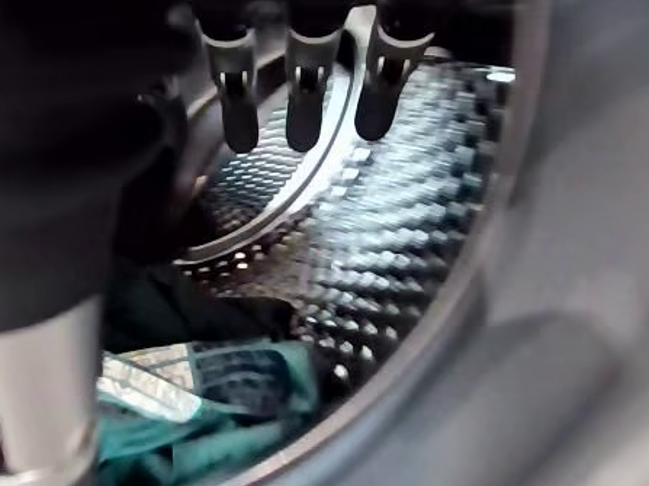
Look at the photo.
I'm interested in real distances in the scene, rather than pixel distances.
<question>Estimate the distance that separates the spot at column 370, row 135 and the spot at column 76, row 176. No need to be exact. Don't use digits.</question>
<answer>thirteen centimetres</answer>
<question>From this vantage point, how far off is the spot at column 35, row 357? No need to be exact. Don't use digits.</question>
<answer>seven centimetres</answer>
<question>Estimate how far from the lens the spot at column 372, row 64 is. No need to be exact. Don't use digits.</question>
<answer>fifteen centimetres</answer>
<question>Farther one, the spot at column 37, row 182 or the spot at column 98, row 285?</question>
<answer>the spot at column 98, row 285</answer>
